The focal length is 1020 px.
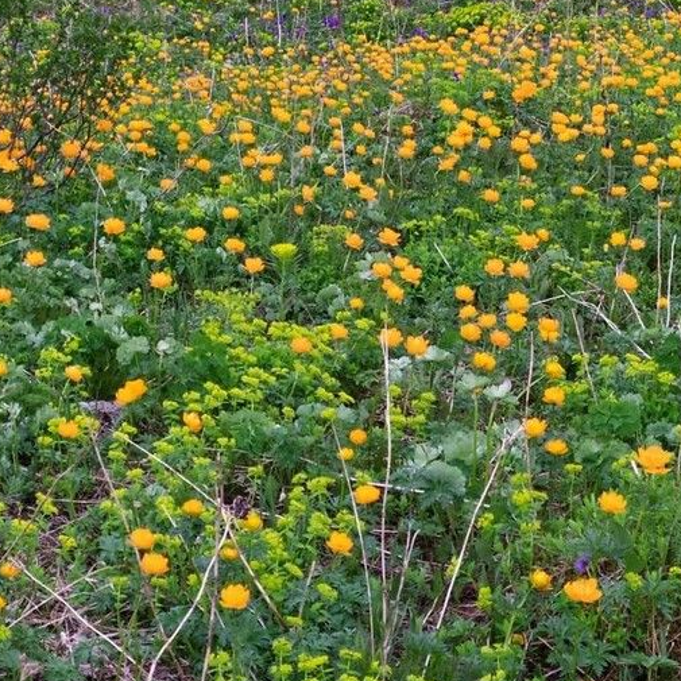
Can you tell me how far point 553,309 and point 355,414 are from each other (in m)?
1.21

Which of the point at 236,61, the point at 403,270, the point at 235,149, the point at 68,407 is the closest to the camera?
the point at 68,407

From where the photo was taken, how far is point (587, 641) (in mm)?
2339

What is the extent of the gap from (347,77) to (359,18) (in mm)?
2764

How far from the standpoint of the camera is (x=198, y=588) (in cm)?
236

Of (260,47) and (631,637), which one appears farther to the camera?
(260,47)

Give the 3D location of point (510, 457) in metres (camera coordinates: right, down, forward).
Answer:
(0.48, 0.33, 2.89)

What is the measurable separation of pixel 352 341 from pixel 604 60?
12.7 feet

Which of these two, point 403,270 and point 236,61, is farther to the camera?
point 236,61

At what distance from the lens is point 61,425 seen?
2.64m

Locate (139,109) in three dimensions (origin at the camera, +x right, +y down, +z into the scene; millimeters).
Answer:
(-1161, -1333, 5892)

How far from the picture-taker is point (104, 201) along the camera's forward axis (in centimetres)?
440

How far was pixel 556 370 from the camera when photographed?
312 centimetres

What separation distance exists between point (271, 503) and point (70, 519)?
55 centimetres

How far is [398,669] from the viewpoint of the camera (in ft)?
7.32

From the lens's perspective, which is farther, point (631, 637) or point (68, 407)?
point (68, 407)

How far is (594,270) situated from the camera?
4070 millimetres

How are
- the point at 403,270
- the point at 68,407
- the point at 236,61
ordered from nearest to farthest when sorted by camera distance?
the point at 68,407
the point at 403,270
the point at 236,61

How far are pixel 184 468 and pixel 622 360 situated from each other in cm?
170

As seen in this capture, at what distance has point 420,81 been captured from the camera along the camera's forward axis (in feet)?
20.4

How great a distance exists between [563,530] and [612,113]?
11.6ft

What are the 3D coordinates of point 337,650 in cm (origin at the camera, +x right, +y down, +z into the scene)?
(-1, 69, 228)

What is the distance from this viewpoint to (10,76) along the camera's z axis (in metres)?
4.67
